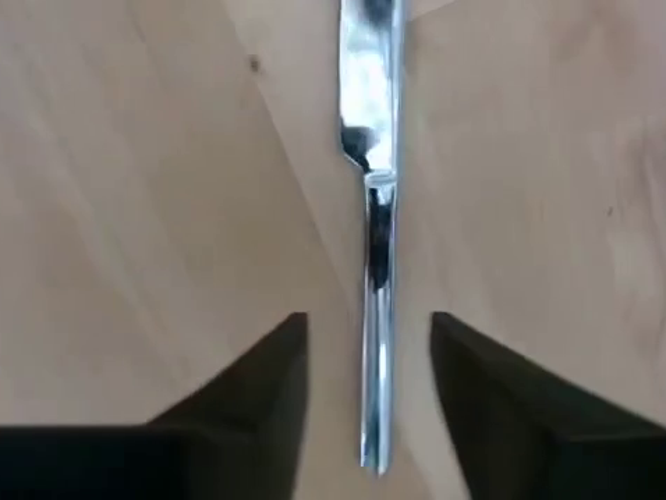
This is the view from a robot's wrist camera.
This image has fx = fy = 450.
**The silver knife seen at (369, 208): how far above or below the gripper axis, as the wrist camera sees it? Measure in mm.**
up 15

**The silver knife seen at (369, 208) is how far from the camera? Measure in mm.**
156

